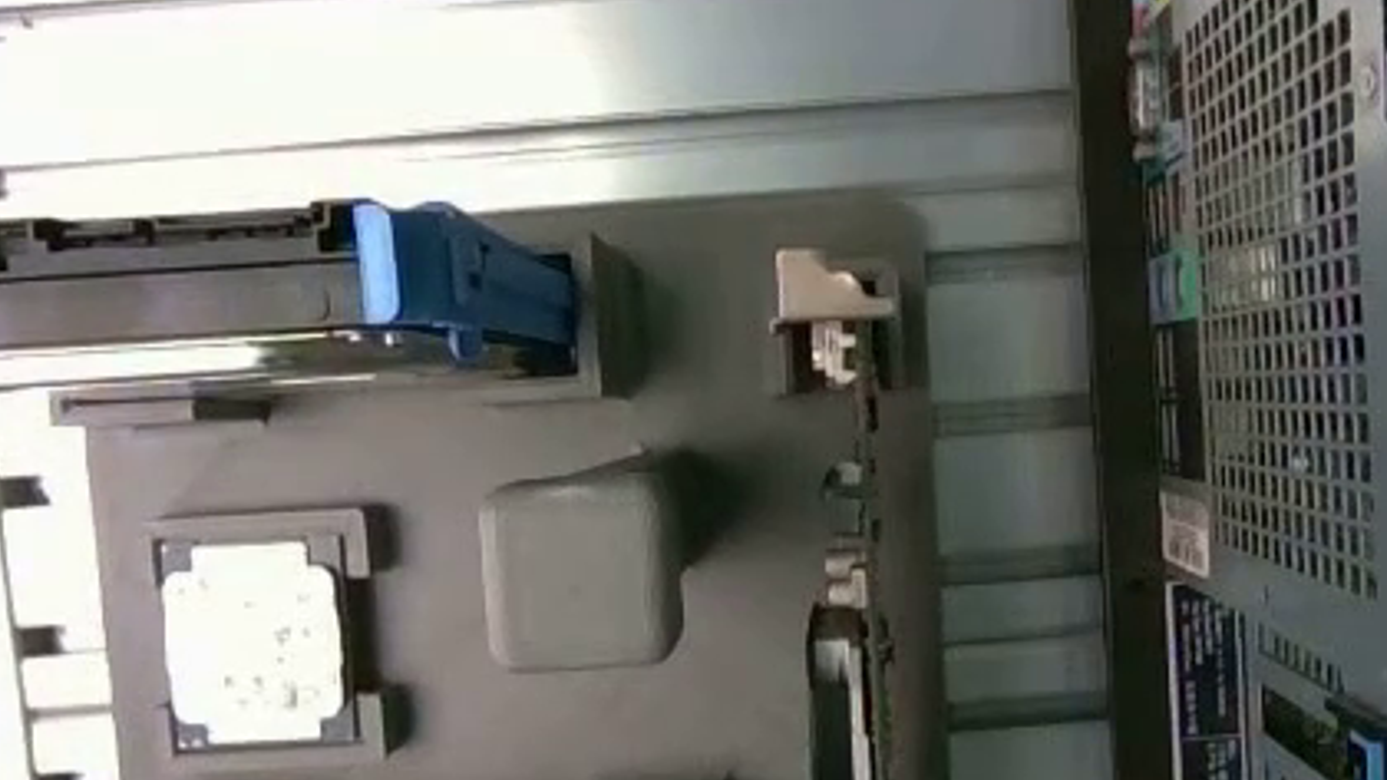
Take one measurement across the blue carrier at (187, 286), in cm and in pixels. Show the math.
Physical size ≈ 2.3 cm
Endpoints: (187, 220), (188, 379)
Size in the image = sqrt((188 - 187)^2 + (379 - 220)^2) = 159 px
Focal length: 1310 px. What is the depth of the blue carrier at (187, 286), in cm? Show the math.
Distance = focal length * physical size / size in the image = 1310 * 2.3 / 159 = 18.9 cm
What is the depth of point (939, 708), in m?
0.347
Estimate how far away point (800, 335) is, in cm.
30.1
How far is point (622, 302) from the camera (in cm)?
32.1
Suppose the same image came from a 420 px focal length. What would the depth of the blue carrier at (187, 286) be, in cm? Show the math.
Distance = focal length * physical size / size in the image = 420 * 2.3 / 159 = 6.1 cm
